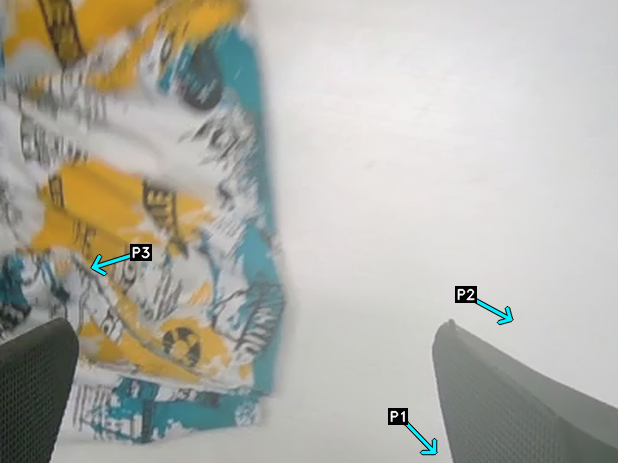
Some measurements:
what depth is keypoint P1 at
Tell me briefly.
The distance from the camera to keypoint P1 is 37.6 cm.
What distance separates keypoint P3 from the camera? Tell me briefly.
From the lens, keypoint P3 is about 39.0 cm away.
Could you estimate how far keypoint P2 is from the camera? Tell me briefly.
Keypoint P2 is at a depth of 37.7 cm.
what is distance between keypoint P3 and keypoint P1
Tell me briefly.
A straight line from keypoint P3 to keypoint P1 would be 24.9 cm long.
